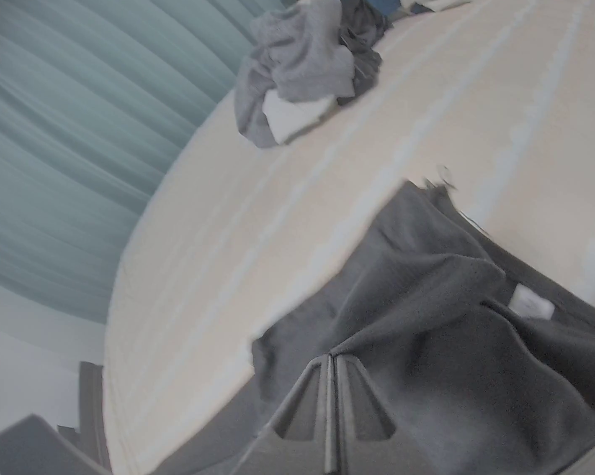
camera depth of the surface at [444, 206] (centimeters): 12.0
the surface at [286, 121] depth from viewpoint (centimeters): 26.1
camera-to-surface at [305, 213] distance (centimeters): 20.7
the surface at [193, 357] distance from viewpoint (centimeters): 24.4
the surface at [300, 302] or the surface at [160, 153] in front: surface at [300, 302]
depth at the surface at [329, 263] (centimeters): 16.6
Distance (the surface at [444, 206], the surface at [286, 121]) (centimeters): 22.0
